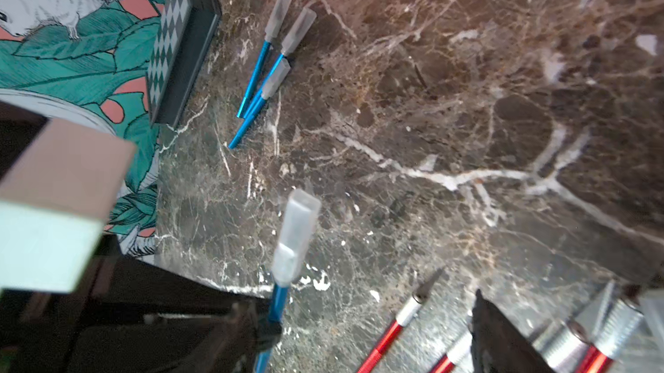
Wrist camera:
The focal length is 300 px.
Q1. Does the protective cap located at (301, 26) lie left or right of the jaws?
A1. left

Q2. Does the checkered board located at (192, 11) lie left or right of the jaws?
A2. left

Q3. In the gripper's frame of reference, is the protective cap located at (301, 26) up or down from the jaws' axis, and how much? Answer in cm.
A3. up: 5.7

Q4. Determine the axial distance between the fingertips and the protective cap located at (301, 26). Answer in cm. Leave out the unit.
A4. 21.3

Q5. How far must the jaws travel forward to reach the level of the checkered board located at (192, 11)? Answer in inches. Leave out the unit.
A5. 14.3

